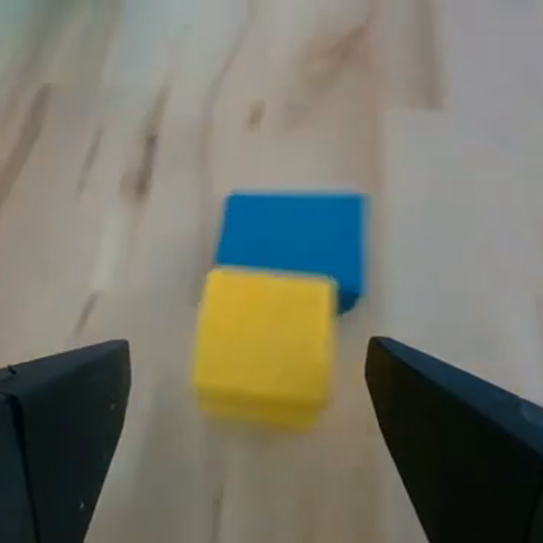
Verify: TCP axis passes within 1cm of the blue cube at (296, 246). no
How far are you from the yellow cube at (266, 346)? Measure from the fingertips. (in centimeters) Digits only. 0.7
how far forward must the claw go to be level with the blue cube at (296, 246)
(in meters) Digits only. 0.026
